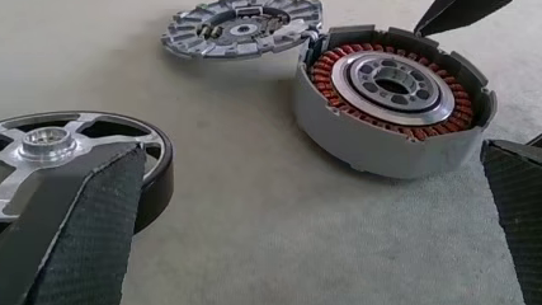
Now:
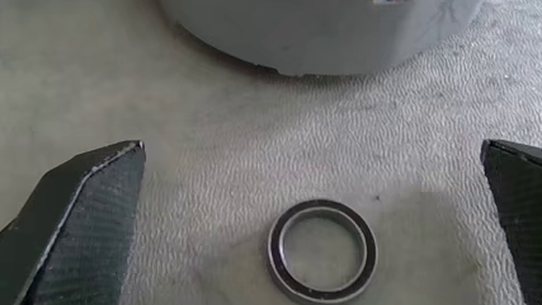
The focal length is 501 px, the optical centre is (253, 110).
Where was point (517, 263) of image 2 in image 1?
on the gripper
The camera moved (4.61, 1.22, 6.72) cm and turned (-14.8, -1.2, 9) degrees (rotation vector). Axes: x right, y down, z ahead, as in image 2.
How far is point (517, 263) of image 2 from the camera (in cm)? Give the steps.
In image 1: it moves with the camera, so can't triangulate
Depth ≈ 8.8 cm
